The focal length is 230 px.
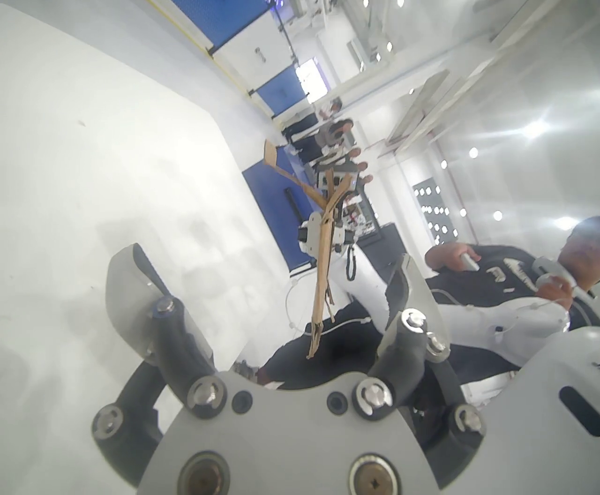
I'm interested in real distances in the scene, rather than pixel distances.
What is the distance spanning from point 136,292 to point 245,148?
10.598ft

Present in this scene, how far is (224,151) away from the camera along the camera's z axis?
68.5 cm

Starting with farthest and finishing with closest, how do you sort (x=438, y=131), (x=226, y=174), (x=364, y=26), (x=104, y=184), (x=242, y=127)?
(x=438, y=131), (x=364, y=26), (x=242, y=127), (x=226, y=174), (x=104, y=184)

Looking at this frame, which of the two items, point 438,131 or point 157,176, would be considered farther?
point 438,131

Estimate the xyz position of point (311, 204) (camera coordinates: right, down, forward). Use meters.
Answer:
(0.072, -0.155, 0.798)

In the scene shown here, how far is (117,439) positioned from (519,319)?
2.053 feet

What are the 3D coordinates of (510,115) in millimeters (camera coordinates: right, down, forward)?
(4480, -2706, 4181)

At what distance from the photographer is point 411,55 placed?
4.519 meters

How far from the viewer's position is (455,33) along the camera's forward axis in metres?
3.951

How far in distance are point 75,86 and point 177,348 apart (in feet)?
1.462

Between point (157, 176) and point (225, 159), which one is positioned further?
point (225, 159)

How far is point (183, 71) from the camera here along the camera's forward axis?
2242mm

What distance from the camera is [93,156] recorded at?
0.287m

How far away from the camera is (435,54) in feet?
14.365

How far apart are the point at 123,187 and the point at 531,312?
75.7 cm

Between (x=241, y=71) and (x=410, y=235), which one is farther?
(x=410, y=235)

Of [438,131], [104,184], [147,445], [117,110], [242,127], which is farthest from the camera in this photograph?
[438,131]

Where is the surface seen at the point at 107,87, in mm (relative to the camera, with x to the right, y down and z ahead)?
(-311, -271, 351)

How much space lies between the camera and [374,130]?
6551 mm

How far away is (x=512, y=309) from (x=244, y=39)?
4262 millimetres

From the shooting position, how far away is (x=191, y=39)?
280.1 centimetres

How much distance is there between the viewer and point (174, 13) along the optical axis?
95.70 inches

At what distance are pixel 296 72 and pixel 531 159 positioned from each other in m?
4.924
